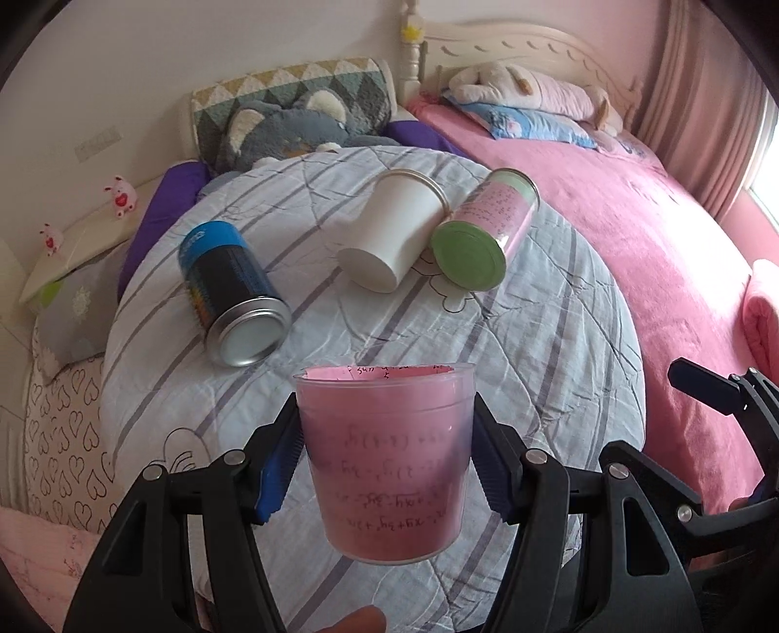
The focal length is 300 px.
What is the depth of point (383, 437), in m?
0.080
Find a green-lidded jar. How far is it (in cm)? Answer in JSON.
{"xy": [481, 234], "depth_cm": 20.4}
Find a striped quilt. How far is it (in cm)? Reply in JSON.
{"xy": [486, 350], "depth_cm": 21.9}
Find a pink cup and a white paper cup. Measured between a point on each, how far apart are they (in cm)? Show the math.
Pink cup: pixel (384, 462), depth ≈ 7.9 cm
White paper cup: pixel (394, 228), depth ≈ 22.0 cm
Offset across the image ≈ 11.0 cm
Depth offset = 22.0 - 7.9 = 14.1 cm
Total distance = sqrt(offset across the image^2 + depth offset^2) = sqrt(11.0^2 + 14.1^2) = 17.9 cm
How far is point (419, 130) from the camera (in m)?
0.803
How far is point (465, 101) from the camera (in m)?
0.868
